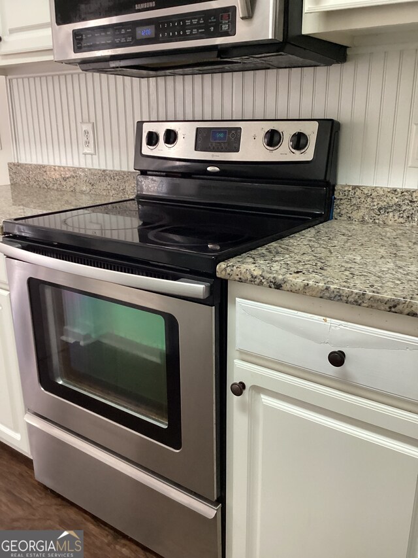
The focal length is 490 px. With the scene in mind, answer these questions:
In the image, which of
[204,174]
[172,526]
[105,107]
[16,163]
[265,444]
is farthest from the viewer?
[16,163]

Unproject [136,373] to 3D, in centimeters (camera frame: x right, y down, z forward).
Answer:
(-18, 24, 124)

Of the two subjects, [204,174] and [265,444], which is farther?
[204,174]

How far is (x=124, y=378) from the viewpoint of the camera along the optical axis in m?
1.26

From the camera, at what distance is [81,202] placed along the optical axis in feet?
5.80

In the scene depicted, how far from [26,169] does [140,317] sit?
4.38 feet

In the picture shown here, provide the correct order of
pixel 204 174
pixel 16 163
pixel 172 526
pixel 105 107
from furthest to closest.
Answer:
pixel 16 163 > pixel 105 107 > pixel 204 174 > pixel 172 526

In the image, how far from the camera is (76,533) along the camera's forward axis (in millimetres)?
1453

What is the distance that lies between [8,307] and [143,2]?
93cm

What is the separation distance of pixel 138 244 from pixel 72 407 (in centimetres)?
57

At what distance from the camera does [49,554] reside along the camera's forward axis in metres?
1.40

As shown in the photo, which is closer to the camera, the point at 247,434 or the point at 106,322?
the point at 247,434

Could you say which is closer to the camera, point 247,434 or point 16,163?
point 247,434

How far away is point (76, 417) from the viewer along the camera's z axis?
4.53ft

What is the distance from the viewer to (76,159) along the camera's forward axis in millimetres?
2027

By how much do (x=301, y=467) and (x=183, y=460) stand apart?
30cm

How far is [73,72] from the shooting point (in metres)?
1.91

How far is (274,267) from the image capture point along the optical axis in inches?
37.3

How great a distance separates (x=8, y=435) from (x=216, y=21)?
4.73ft

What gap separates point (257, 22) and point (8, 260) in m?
0.90

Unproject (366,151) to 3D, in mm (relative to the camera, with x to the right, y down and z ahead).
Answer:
(425, -344, 1334)

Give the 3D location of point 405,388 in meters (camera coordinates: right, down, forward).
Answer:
(0.33, 0.18, 0.83)

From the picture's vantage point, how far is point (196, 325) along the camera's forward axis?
103 cm
